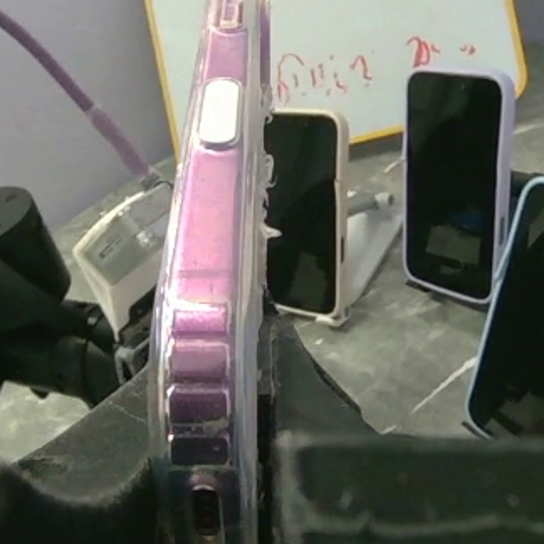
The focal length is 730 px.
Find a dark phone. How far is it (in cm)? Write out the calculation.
Position in the image: (303, 135)
Endpoints: (304, 114), (307, 311)
Span in the image = sqrt((307 - 304)**2 + (311 - 114)**2) = 197 px
True span ~ 14.5 cm
Depth = focal length * true span / span in the image = 730 * 14.5 / 197 = 53.7 cm
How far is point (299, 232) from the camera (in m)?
0.537
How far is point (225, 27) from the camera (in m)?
0.127
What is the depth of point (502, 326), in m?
0.399
